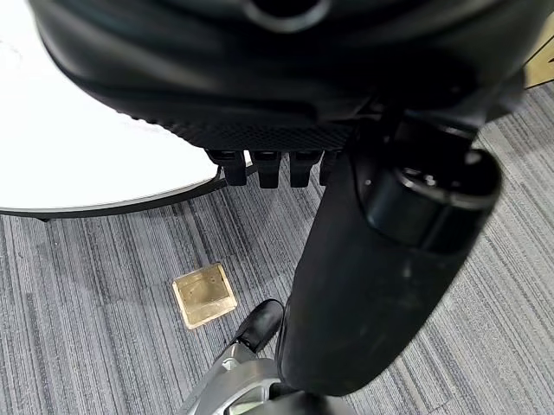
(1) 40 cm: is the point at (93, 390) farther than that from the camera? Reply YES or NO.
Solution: YES
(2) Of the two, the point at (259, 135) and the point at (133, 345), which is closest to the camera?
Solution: The point at (259, 135)
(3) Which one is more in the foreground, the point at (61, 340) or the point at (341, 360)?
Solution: The point at (341, 360)
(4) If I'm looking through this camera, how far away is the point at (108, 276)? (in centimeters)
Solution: ~62.3 cm
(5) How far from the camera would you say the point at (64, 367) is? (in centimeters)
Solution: ~56.6 cm
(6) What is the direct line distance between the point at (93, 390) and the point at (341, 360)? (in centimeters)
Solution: ~73.1 cm
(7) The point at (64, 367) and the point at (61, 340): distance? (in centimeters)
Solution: ~5.7 cm
